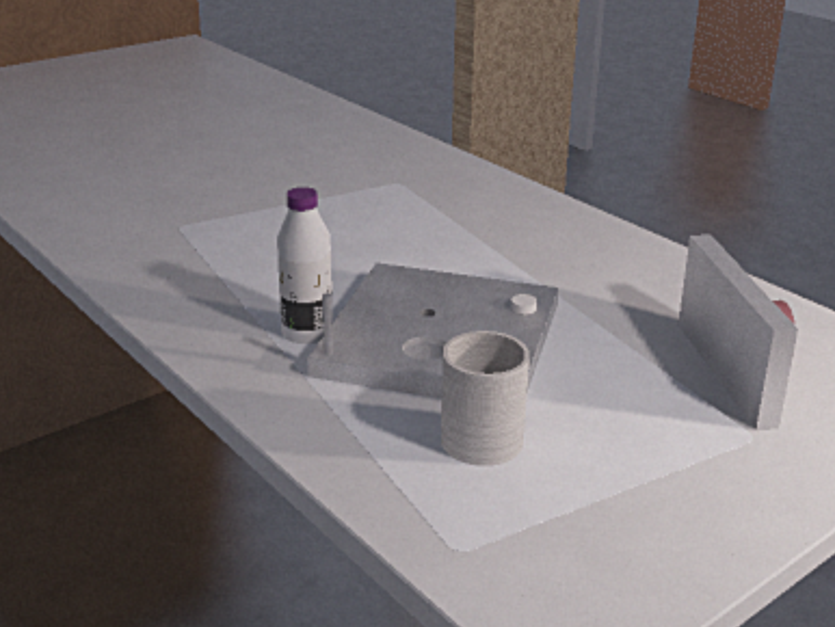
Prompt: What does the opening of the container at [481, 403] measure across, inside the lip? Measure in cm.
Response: 6.5

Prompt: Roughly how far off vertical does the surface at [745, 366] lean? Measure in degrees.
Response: 0

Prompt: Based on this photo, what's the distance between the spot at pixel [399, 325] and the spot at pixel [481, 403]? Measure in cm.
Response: 21.6

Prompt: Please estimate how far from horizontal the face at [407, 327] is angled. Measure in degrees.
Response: 2

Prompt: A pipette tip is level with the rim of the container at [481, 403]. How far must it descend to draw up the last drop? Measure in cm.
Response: 8.7

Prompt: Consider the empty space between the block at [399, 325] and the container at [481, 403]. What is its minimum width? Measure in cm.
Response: 1.8

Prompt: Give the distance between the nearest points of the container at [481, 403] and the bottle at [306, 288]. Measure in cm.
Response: 19.1

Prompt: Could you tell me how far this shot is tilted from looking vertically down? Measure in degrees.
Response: 61

